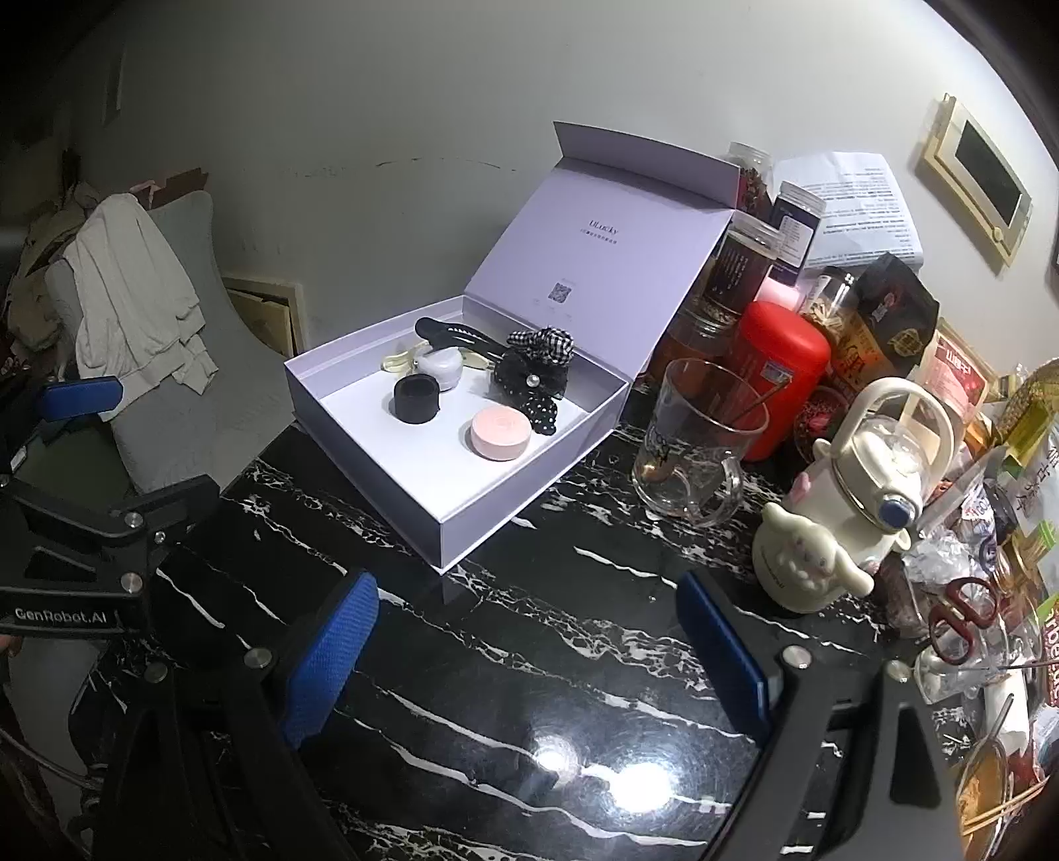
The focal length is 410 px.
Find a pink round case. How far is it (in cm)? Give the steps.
Position in the image: (502, 432)
Edges: (470, 423), (529, 443)
Size in pixels = √((529 - 470)² + (443 - 423)²) = 62 px
True size ≈ 5.3 cm
Depth = focal length · true size / size in pixels = 410 · 5.3 / 62 = 35.0 cm
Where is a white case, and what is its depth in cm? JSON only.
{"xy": [437, 366], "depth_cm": 37.3}
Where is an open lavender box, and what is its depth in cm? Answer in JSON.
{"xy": [371, 431], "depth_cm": 34.8}
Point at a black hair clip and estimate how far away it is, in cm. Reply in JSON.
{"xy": [457, 335], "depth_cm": 39.0}
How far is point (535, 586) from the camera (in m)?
0.272
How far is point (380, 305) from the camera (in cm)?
73.0
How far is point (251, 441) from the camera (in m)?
0.666
